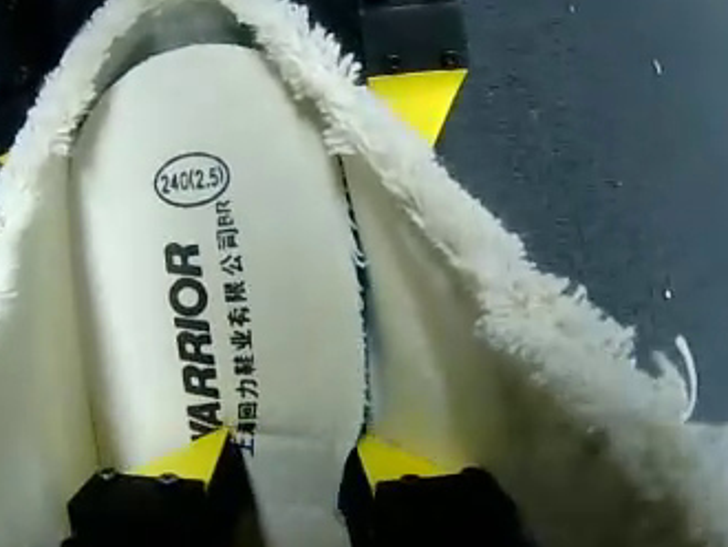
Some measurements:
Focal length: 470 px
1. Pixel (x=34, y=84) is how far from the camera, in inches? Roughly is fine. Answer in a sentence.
Relative to the camera, pixel (x=34, y=84) sits at a depth of 3 in.
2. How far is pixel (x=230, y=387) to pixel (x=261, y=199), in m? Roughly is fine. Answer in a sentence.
From pixel (x=230, y=387) to pixel (x=261, y=199) it is 0.04 m.
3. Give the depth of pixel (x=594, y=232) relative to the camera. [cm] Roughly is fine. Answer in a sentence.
In this image, the depth of pixel (x=594, y=232) is roughly 12 cm.
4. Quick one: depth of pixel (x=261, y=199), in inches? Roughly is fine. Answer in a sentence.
The estimated depth of pixel (x=261, y=199) from the camera is 4 in.
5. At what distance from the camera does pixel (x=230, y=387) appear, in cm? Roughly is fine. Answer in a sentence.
The depth of pixel (x=230, y=387) is 10 cm.
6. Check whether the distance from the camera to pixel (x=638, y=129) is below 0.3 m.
yes
